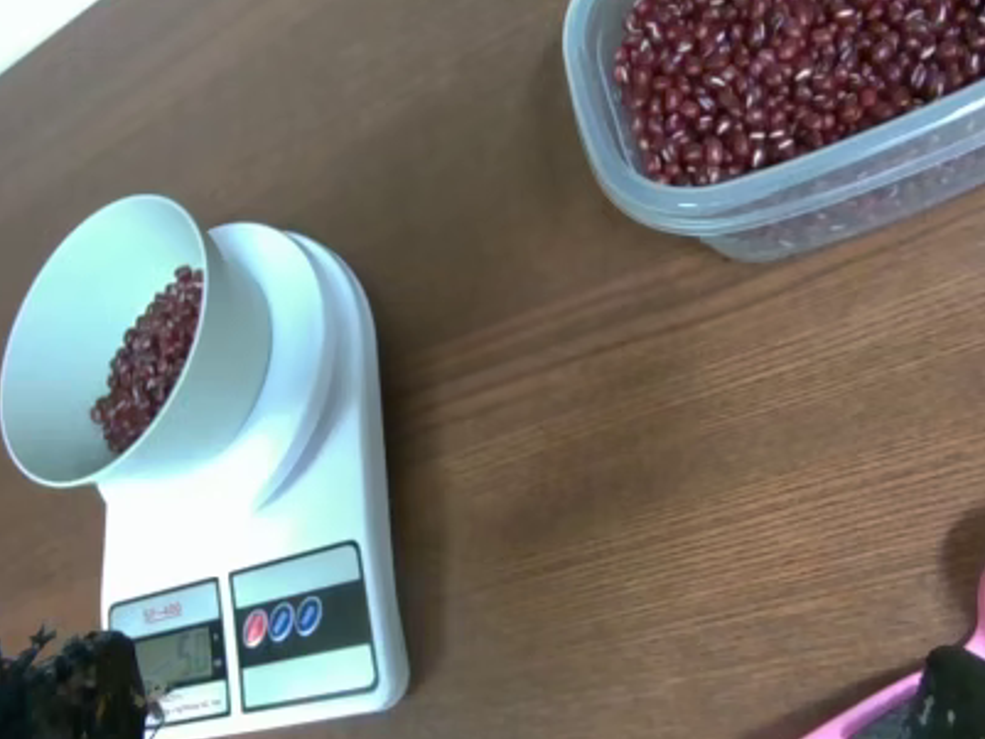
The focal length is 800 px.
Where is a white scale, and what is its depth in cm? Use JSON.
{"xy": [244, 573], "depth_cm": 32.5}
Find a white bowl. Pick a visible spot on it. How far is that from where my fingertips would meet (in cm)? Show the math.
Where the fingertips would meet: pixel (534, 681), depth ~ 9.5 cm
White bowl: pixel (136, 241), depth ~ 34.4 cm
Forward = object depth - fingertip depth = 34.4 - 9.5 = 24.9 cm
Right of the fingertips ~ -17.3 cm
Down from the fingertips ~ -9.9 cm
Distance = sqrt(forward**2 + right**2 + down**2) = sqrt(24.9**2 + (-17.3)**2 + (-9.9)**2) = 31.9 cm
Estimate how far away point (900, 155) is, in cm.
20.0
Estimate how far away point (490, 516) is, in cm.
30.7
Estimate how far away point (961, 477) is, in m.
0.24
